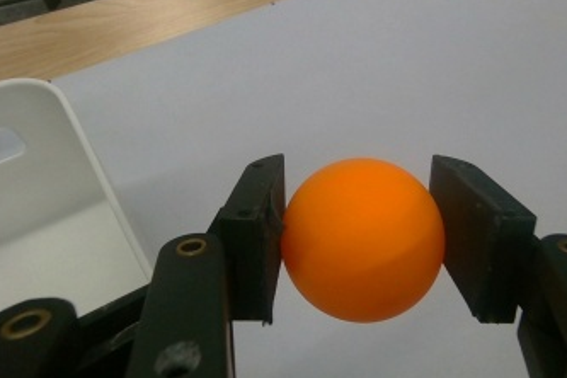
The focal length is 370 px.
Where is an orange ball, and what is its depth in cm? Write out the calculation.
Position in the image: (361, 237)
Endpoints: (281, 240), (443, 240)
Size in pixels = 443 - 281 = 162 px
True size ~ 4.1 cm
Depth = focal length * true size / size in pixels = 370 * 4.1 / 162 = 9.4 cm
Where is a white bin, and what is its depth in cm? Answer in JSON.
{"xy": [87, 181], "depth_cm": 22.2}
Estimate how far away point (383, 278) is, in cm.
8.5
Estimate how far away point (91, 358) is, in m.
0.061
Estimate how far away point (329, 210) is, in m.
0.090
